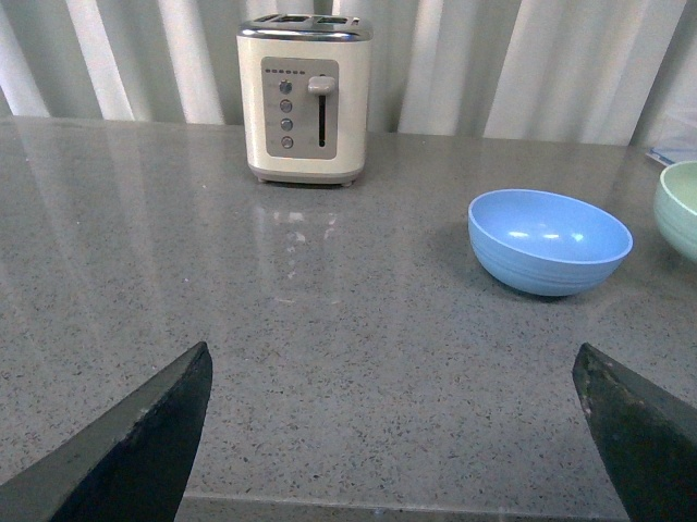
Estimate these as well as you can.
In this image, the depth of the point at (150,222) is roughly 0.467 m.
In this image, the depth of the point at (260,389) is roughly 0.278 m.
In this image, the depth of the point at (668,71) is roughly 0.735 m.
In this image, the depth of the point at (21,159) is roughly 0.619 m.
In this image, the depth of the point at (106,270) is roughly 0.385 m.
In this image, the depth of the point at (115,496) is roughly 0.066 m.
